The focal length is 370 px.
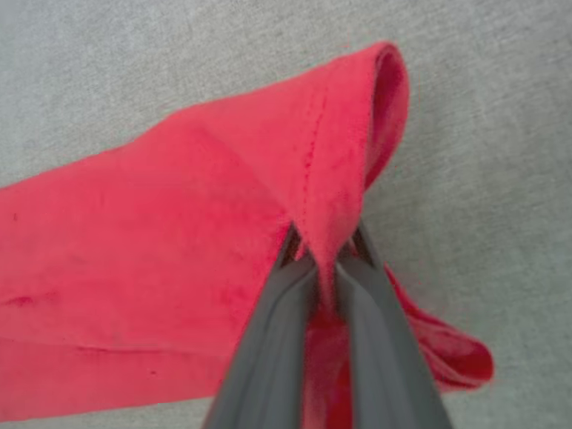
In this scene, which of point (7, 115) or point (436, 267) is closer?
point (436, 267)

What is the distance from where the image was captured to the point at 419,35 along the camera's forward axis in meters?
0.133

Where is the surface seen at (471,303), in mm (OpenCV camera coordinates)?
(68, 33, 129)

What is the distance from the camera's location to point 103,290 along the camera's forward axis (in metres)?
0.209

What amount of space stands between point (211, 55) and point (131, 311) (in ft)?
0.450

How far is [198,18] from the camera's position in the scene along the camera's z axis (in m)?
0.179

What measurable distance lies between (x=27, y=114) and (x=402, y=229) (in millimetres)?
243

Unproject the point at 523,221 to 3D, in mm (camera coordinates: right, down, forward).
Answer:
(84, 3, 120)

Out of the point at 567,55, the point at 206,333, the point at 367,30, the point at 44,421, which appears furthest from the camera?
the point at 44,421

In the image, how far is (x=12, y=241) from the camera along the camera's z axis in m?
0.239

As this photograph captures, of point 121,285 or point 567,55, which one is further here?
point 121,285

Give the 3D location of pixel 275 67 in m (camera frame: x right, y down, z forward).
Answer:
(-0.004, -0.066, 0.159)

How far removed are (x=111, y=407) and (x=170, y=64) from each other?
190 mm

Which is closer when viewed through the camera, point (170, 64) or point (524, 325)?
point (524, 325)

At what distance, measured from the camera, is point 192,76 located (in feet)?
0.587

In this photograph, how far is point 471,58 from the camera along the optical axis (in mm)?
125

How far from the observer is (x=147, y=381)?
20.3 centimetres

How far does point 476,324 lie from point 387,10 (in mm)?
127

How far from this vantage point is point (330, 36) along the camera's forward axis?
0.148 metres

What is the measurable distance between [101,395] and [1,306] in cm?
9.6

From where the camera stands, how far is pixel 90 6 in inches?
8.63

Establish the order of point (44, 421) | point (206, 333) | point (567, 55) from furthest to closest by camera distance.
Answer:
point (44, 421), point (206, 333), point (567, 55)

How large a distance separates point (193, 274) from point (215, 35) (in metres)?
0.116
